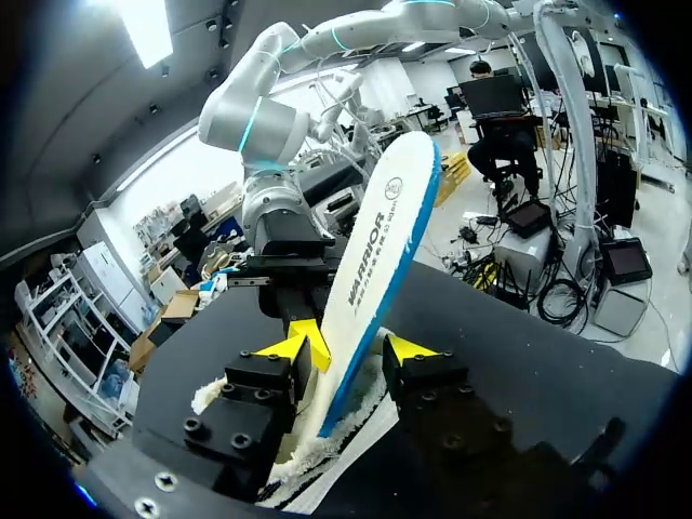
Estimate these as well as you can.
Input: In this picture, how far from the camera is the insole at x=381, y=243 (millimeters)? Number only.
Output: 105
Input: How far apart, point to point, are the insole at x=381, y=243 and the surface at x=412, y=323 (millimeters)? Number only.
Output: 156
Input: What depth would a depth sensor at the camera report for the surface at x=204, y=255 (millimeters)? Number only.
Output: 1300
